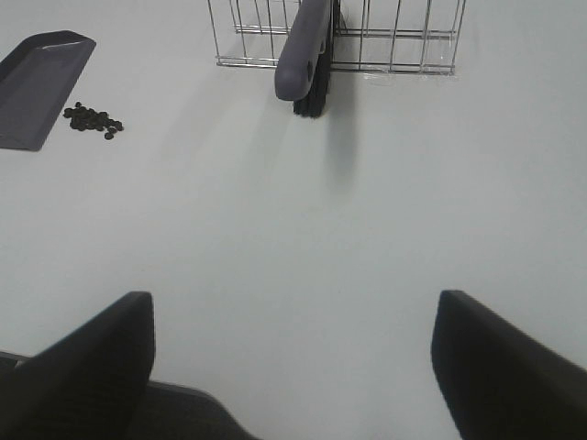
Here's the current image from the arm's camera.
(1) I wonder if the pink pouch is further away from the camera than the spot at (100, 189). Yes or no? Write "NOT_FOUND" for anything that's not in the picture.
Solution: NOT_FOUND
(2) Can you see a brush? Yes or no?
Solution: Yes.
